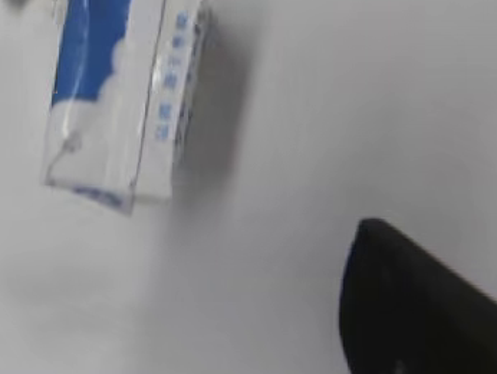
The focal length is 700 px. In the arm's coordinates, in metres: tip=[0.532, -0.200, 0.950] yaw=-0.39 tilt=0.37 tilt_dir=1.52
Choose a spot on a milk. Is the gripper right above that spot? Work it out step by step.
Milk: pixel (122, 76)
Spot straight below the gripper: (189, 167)
Offset right in the image ≈ -0.013 m
Offset up in the image ≈ 0.036 m
Image right, in the arm's axes = (cos(yaw), sin(yaw)) = (cos(-0.39), sin(-0.39)) = (0.925, -0.380)
Image up, in the arm's axes = (-sin(yaw), cos(yaw)) = (0.380, 0.925)
Move = offset right × image right + offset up × image up = -0.013 × (0.925, -0.380) + 0.036 × (0.380, 0.925) = (0.002, 0.038) m
New position = tip + move = (0.532, -0.200) + (0.002, 0.038) = (0.534, -0.162) m
Distance to move = √(0.002² + 0.038²) = 0.038 m
Lined up (within 0.02 m)? 0.038 ≥ 0.02, so no
